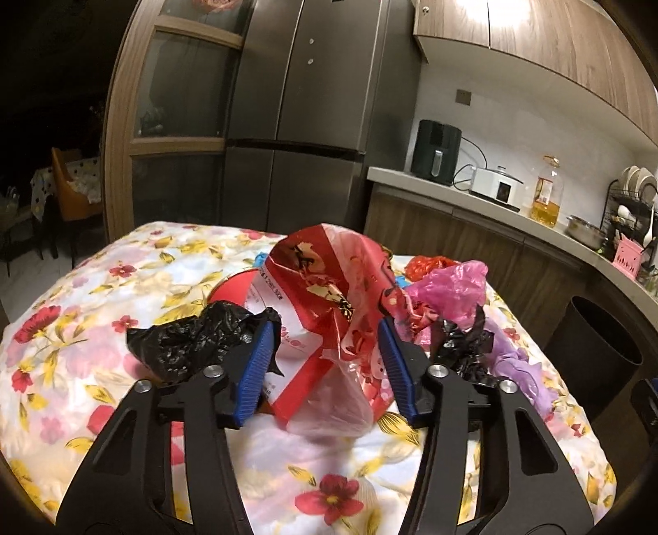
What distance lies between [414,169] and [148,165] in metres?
1.234

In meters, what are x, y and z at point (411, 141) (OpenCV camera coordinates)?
(0.492, -0.700, 1.277)

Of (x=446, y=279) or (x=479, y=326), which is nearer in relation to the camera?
(x=479, y=326)

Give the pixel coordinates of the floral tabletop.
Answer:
(123,288)

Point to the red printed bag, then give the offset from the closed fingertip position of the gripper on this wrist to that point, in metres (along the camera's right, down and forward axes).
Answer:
(329,304), offset (0.002, -0.007, 0.029)

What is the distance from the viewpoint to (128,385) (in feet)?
0.429

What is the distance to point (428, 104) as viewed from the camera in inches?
44.91

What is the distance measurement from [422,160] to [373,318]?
1106mm

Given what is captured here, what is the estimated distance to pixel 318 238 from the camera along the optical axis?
16.1cm

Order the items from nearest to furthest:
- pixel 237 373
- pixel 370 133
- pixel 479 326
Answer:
1. pixel 237 373
2. pixel 479 326
3. pixel 370 133

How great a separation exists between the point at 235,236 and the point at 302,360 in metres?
0.353

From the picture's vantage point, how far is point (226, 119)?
1054 millimetres

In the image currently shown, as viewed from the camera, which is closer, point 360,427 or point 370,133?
point 360,427

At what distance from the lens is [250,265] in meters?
0.350

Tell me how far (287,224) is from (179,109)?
78.5 cm

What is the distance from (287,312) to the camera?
0.161 m

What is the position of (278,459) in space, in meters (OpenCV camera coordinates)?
(-0.031, 0.126, 0.121)

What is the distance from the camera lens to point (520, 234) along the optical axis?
68.0 cm

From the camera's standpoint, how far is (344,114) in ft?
2.456
